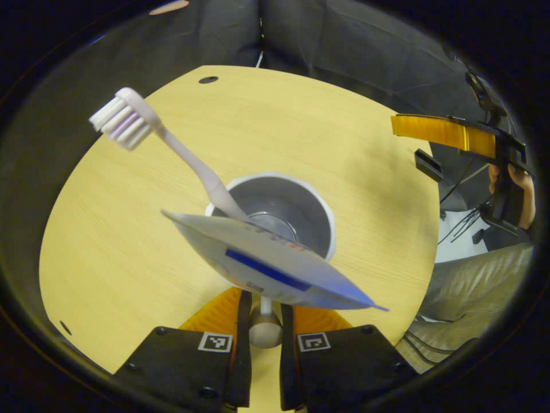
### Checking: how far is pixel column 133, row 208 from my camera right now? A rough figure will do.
Approximately 239 millimeters.

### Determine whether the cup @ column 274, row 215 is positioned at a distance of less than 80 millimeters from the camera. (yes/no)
No.

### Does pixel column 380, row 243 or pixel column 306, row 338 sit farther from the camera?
Pixel column 380, row 243 is deeper.

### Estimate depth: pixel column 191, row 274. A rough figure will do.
Close to 210 millimeters.

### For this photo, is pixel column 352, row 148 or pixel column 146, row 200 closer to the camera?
Pixel column 146, row 200.

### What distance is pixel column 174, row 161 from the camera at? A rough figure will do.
271 millimeters from the camera.

